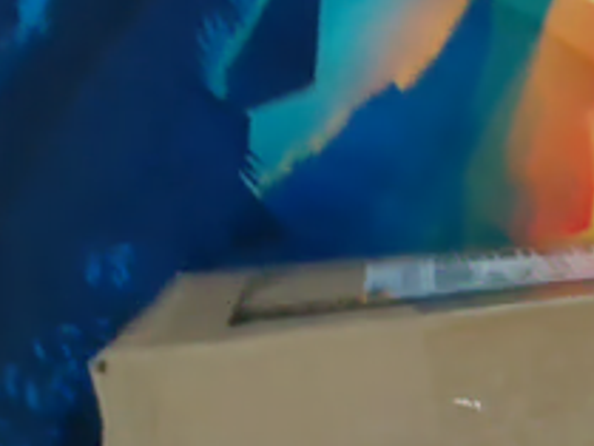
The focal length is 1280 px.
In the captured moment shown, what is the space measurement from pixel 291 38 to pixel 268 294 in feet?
0.347

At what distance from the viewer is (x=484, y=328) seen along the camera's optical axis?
0.999ft

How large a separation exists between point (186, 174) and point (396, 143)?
0.242ft

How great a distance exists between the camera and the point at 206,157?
1.498 feet

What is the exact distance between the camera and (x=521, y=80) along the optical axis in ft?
1.477

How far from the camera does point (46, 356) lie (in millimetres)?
464

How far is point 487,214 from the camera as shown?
1.492ft

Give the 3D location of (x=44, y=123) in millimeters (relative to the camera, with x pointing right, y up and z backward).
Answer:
(-85, 33, -458)

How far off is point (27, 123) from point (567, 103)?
0.186m

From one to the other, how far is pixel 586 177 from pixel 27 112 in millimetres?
194

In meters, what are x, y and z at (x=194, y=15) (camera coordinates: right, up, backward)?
(-0.034, 0.070, -0.452)

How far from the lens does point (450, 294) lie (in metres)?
0.344

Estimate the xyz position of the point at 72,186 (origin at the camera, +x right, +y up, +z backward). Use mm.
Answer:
(-76, 12, -459)

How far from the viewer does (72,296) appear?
1.517 ft

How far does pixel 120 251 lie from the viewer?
460 millimetres

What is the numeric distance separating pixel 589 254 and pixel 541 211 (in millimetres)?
49

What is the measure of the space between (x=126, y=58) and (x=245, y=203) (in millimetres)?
62

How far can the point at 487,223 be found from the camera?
0.455 metres
